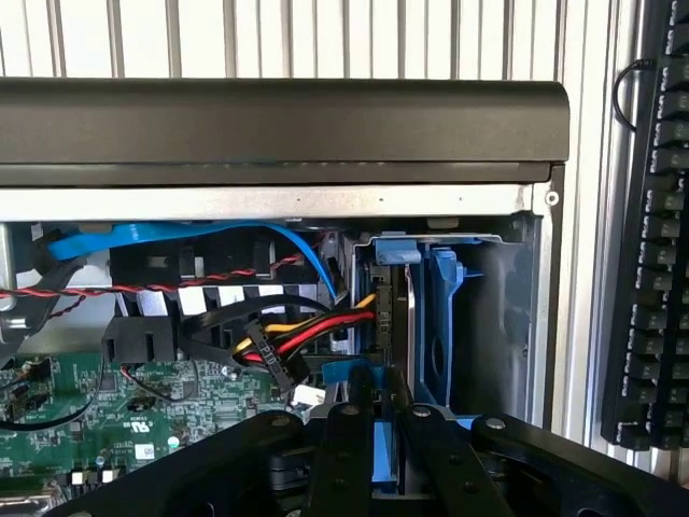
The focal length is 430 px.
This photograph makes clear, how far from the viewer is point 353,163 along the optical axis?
146mm

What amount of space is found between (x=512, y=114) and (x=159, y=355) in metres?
0.205

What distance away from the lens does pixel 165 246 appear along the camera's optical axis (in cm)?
21.1

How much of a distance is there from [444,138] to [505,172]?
25 millimetres

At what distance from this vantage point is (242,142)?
14.2 centimetres

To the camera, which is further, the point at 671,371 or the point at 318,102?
the point at 671,371

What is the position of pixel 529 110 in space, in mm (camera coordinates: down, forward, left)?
(-53, 147, -65)

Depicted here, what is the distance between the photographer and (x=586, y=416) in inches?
13.89

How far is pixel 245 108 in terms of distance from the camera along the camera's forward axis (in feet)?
0.465

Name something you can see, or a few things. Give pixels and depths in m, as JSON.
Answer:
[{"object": "disk", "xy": [394, 311], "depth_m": 0.173}, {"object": "black keyboard", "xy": [651, 269], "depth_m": 0.307}, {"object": "empty blue caddy", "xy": [441, 323], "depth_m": 0.202}]

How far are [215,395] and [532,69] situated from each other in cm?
33.9

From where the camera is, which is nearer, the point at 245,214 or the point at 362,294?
the point at 245,214

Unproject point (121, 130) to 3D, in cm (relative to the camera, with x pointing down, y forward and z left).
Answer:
(-4.4, 13.9, 7.4)

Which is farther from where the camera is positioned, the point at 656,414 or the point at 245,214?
the point at 656,414

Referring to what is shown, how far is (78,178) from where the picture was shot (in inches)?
5.54

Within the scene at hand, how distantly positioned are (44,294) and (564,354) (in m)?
0.353

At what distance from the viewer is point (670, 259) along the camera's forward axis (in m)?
0.299

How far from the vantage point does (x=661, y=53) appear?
298 mm
